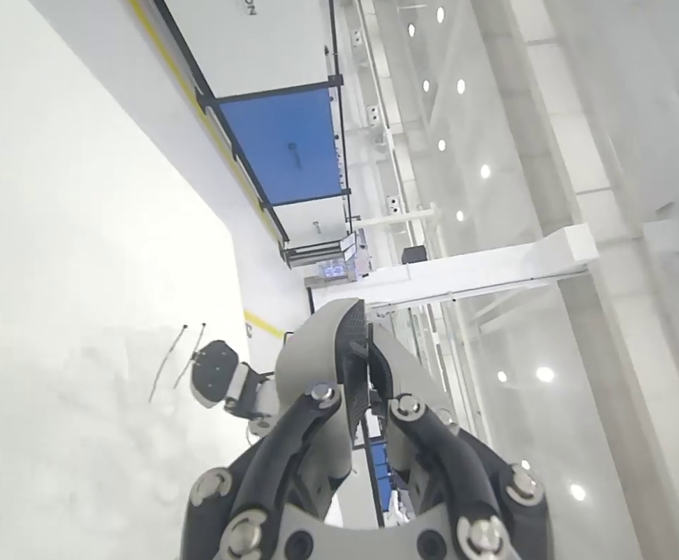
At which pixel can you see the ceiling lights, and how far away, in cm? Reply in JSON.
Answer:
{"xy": [486, 172], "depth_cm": 414.2}

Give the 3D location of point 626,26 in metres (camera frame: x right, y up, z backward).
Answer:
(2.222, 1.978, -2.453)

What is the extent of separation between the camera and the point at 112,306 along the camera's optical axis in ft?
1.207

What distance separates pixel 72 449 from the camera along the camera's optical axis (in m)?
0.272

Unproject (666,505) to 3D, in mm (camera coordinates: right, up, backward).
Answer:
(2756, -1877, -2164)

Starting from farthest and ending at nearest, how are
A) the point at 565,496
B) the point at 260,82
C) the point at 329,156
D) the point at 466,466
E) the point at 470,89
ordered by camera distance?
1. the point at 470,89
2. the point at 565,496
3. the point at 329,156
4. the point at 260,82
5. the point at 466,466

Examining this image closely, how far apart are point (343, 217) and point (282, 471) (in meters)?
3.328

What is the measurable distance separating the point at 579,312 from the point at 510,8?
310.3 centimetres

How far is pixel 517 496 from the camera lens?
6.2 cm

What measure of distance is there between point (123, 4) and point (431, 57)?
14.961 ft

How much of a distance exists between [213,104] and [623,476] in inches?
178.77

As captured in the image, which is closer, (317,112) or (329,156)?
(317,112)

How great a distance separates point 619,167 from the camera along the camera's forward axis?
2.634m

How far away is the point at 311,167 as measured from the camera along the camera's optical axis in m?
2.740

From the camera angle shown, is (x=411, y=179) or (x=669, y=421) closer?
(x=669, y=421)

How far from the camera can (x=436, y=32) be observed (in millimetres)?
4774

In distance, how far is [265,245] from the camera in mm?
2899

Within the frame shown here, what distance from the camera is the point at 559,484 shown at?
3.254m
